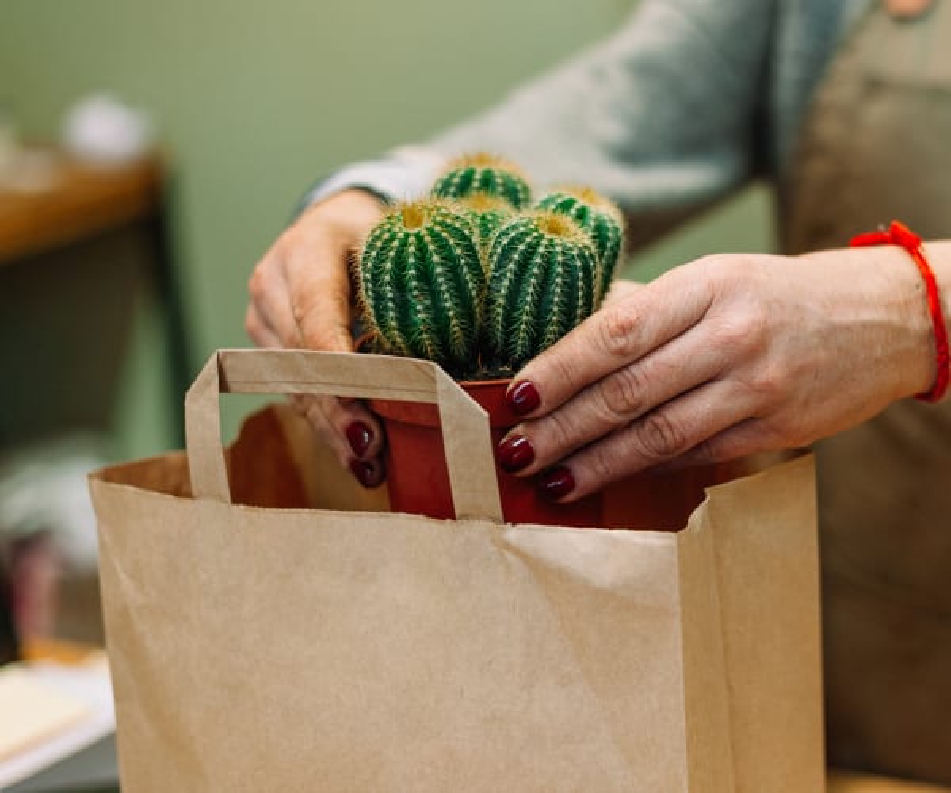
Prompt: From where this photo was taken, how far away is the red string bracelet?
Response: Around 65.7 cm.

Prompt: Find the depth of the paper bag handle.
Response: Depth: 60.7 cm.

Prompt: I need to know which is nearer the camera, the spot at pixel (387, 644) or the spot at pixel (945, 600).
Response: The spot at pixel (387, 644) is the nearer one.

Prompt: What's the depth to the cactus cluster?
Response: The camera is 62.7 cm from the cactus cluster.

